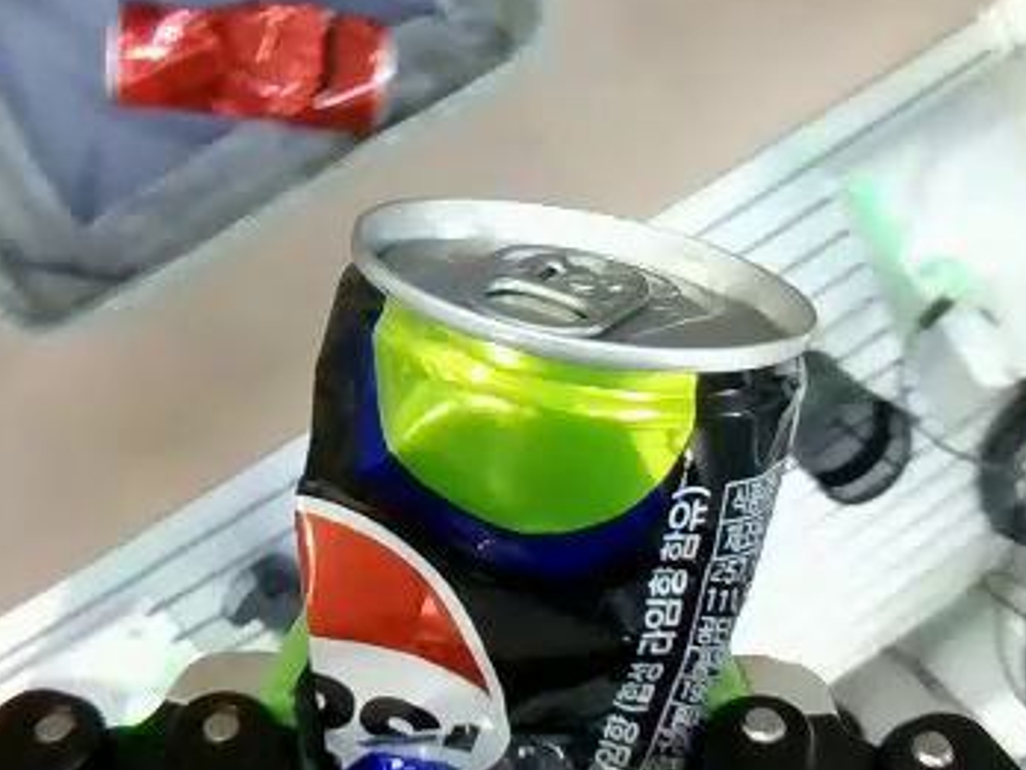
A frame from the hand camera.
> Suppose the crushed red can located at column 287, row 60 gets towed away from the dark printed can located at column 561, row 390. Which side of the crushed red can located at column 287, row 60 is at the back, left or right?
right
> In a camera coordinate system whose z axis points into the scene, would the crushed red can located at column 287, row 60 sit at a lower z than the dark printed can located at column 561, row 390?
no
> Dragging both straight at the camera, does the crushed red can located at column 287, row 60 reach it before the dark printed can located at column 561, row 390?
no
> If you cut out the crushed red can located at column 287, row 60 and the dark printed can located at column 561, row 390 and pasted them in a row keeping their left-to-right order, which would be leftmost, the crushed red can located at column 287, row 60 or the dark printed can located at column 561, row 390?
the crushed red can
